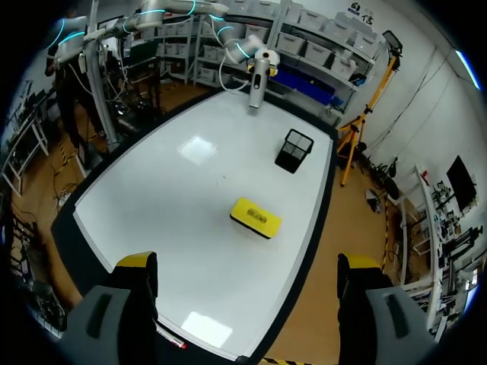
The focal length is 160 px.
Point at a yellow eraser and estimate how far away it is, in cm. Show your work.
Location: (247, 213)
Edges: (234, 206), (277, 230)
Apparent size = √((277 − 234)² + (230 − 206)²) = 49 px
Actual size ≈ 10.9 cm
Distance = focal length × actual size ÷ apparent size = 160 × 10.9 ÷ 49 = 35.6 cm
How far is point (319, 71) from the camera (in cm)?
159.5
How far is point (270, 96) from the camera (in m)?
0.778
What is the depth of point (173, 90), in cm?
208.4
